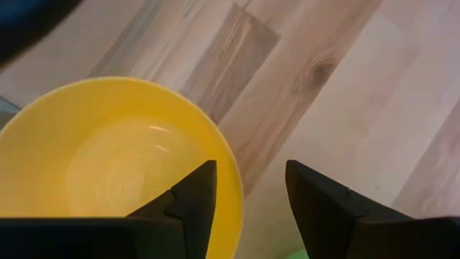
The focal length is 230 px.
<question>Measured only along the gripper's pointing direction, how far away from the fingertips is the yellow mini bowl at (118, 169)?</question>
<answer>3.1 centimetres</answer>
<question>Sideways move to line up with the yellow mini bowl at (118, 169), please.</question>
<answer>left: 8.1 centimetres</answer>
